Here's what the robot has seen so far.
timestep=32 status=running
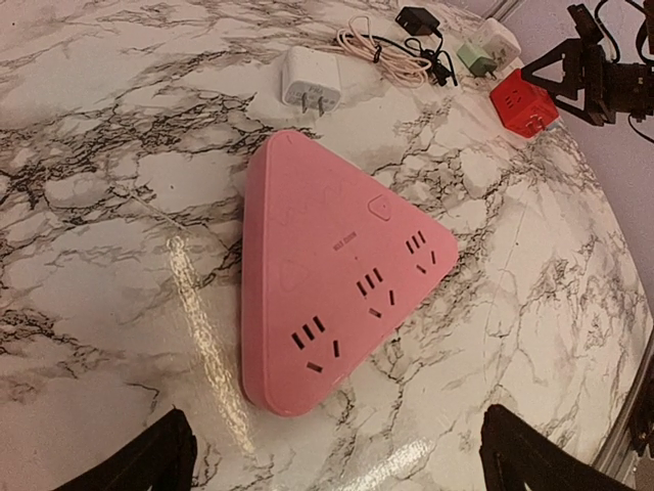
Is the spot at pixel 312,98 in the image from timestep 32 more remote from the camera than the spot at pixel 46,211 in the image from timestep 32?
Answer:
Yes
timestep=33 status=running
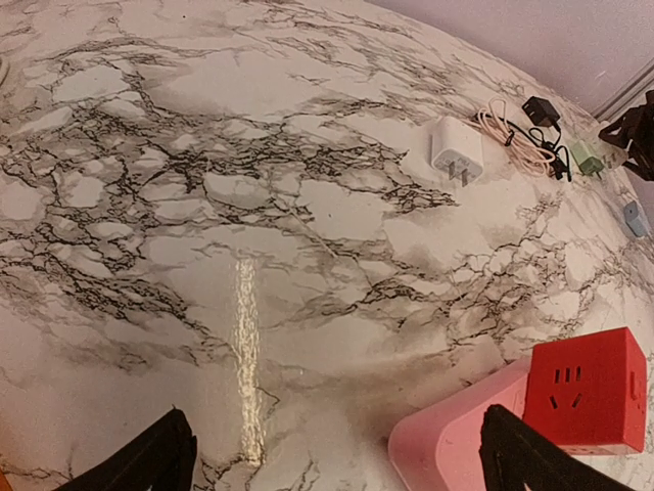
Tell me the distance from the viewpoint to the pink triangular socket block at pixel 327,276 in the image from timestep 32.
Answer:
It's roughly 15.8 centimetres from the lens.
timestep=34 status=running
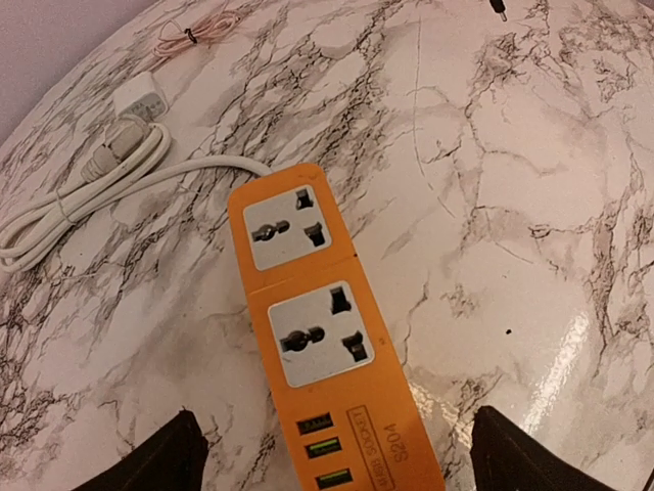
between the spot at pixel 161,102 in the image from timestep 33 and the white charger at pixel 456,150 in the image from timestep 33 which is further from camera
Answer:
I think the white charger at pixel 456,150 in the image from timestep 33.
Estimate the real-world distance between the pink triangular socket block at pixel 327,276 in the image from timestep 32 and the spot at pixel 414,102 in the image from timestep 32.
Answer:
~23.0 centimetres
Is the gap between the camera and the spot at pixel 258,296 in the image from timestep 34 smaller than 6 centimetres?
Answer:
No
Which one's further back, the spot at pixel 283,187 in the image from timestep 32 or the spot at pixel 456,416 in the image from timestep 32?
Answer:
The spot at pixel 456,416 in the image from timestep 32 sits farther back.
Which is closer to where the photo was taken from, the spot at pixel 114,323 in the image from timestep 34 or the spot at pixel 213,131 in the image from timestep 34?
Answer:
The nearer one is the spot at pixel 114,323 in the image from timestep 34.
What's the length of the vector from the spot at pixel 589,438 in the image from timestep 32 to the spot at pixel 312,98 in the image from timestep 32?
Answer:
That's roughly 41.4 centimetres.
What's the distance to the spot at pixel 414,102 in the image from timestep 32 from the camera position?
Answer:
Approximately 30.7 centimetres.
